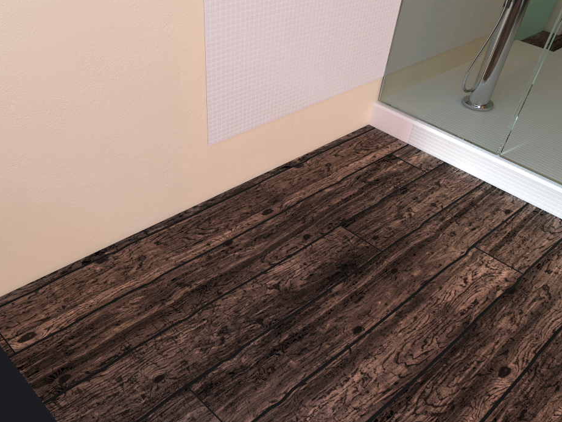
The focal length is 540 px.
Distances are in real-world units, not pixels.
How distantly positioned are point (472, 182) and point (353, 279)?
88cm

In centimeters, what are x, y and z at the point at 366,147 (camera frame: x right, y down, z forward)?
(41, -31, 262)

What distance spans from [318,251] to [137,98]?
84 cm

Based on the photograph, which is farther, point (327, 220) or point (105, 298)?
point (327, 220)

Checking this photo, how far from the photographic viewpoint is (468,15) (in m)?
2.20

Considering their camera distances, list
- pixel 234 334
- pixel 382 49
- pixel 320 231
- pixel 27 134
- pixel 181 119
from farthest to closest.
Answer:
1. pixel 382 49
2. pixel 320 231
3. pixel 181 119
4. pixel 234 334
5. pixel 27 134

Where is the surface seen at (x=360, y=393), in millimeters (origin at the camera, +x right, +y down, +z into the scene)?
(231, 533, 1562)

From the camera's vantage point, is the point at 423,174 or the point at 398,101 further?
the point at 398,101

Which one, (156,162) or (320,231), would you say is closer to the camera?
(156,162)

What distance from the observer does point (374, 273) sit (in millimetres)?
1940

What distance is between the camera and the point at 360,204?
2.25 metres

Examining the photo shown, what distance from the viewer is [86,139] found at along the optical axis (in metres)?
1.63

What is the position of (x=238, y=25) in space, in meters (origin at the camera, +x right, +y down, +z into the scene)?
(-0.14, -0.62, 1.81)

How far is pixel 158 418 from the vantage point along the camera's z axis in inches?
57.6

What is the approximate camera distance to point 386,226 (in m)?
2.15

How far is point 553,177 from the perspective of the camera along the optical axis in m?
2.23

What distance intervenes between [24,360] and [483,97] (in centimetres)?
200

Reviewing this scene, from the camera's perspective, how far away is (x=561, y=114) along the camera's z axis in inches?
82.6

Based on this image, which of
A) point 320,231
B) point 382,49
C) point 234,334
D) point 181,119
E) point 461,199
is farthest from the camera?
point 382,49

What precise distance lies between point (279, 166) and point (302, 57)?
0.51 m

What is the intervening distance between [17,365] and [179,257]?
24.5 inches

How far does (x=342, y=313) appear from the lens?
1.79 meters

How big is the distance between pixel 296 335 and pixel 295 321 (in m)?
0.05
